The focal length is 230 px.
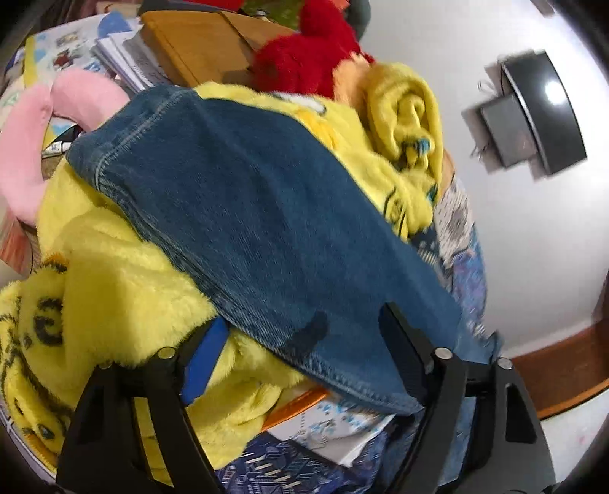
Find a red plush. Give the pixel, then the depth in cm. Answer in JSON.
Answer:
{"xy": [304, 64], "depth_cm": 19.0}

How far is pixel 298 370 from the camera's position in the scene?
0.114 meters

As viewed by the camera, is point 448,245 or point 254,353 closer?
point 254,353

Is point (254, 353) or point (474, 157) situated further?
point (474, 157)

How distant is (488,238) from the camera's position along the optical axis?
124.6 cm

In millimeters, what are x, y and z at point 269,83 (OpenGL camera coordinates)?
(-36, 161, -190)

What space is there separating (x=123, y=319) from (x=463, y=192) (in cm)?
68.9

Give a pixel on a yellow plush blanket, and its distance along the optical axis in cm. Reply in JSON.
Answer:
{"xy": [113, 296], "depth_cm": 6.3}

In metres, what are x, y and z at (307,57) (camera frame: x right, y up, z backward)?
(0.003, 0.201, -0.190)

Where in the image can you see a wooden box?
(198, 41)

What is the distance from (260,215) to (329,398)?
0.143 meters

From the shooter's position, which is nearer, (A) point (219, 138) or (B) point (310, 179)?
(A) point (219, 138)

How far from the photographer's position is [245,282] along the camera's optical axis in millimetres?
102

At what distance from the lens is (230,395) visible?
0.347 ft

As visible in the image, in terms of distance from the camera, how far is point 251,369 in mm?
106

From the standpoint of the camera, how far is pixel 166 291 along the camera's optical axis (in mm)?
77

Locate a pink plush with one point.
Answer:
[30,151]

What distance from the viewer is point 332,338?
129 mm

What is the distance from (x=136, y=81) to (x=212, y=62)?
9.8 centimetres

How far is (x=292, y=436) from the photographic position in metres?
0.134

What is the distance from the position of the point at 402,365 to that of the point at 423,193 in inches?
9.85
